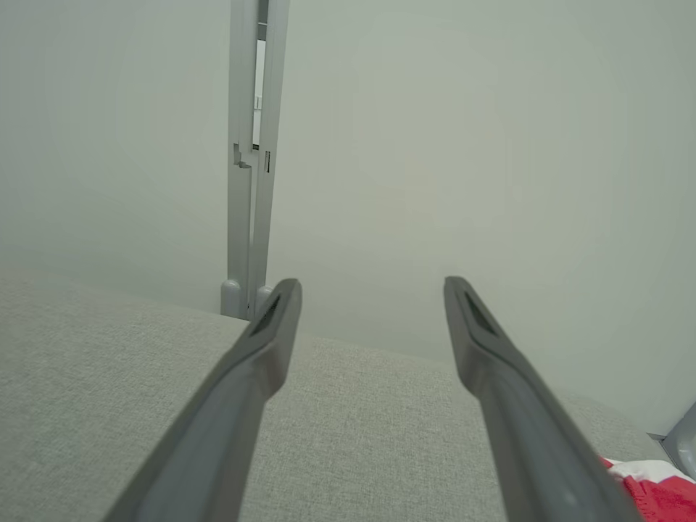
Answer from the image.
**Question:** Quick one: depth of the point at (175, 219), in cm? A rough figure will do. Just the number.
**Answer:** 67

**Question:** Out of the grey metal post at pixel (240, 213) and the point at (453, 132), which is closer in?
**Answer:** point at (453, 132)

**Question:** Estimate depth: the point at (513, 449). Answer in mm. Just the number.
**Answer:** 63

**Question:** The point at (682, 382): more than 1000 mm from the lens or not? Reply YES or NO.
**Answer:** NO

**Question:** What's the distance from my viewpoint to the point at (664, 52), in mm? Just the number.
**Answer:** 460

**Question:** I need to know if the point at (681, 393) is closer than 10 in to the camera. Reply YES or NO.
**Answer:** NO

